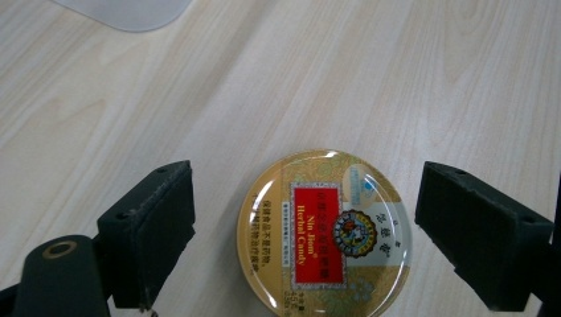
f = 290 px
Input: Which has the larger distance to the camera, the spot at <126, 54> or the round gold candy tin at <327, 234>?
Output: the spot at <126, 54>
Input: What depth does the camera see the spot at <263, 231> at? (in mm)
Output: about 112 millimetres
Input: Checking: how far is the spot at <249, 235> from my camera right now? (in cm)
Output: about 11.1 centimetres
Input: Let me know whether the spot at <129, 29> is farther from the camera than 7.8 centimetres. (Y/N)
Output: Y
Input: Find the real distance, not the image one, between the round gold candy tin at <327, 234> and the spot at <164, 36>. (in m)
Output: about 0.141 metres
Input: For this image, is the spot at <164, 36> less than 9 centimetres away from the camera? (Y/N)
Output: N
